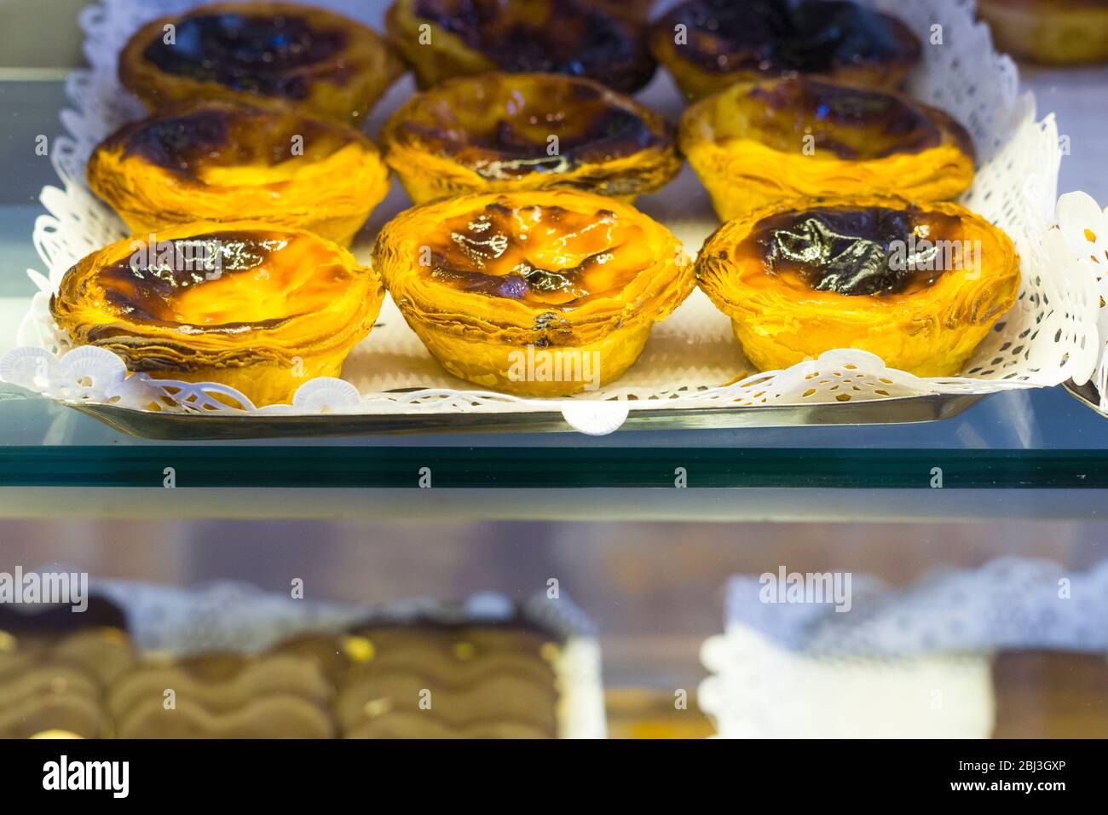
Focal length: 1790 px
(1) how far away is the blurred pastry tray at (524, 420) from the camera in this shot
In centimetres, please. Leave out the unit.
Solution: 43.6
(2) Need the camera-distance difference: the surface at (531, 564) minus the surface at (482, 470). In centimetres, please. Leave out the unit.
Solution: 7.3
(3) how far the blurred pastry tray at (524, 420) from the surface at (866, 396)
In centimetres, please. Leave out the unit.
Solution: 8.6
